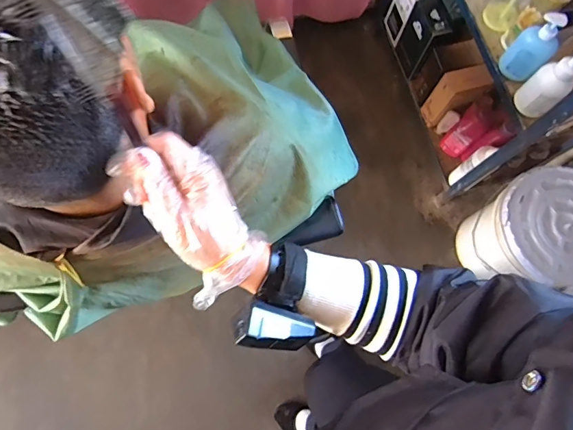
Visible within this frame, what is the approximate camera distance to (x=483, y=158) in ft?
3.881

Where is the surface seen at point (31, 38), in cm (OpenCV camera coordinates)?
(-15.6, -10.9, 26.2)

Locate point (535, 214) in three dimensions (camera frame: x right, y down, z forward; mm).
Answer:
(697, -2, 1123)

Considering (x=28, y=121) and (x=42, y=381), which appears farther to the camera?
(x=42, y=381)

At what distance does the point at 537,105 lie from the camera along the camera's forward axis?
36.45 inches

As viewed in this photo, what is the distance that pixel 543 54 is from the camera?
0.880 metres

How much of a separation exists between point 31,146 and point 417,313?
1.104 ft

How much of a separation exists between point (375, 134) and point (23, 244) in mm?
1349

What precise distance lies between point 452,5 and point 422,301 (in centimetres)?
124.4

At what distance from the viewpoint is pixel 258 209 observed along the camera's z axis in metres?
0.539

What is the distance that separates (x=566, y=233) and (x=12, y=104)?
1.270m

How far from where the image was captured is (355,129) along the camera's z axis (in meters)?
1.617

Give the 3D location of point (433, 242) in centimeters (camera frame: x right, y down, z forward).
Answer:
(52.9, 9.7, 146.8)

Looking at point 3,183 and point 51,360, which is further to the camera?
point 51,360

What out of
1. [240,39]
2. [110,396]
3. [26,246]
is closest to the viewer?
[26,246]

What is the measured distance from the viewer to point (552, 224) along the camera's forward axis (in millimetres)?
1117

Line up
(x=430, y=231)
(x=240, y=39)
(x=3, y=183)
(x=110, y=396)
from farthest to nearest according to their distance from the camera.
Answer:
(x=430, y=231) > (x=110, y=396) > (x=240, y=39) > (x=3, y=183)

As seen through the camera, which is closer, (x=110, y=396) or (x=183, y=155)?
(x=183, y=155)

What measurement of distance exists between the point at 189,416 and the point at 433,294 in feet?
3.655

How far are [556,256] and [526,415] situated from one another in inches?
43.19

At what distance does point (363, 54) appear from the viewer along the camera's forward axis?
1615mm

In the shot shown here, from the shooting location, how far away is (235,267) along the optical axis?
35.7cm

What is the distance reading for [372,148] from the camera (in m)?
1.598
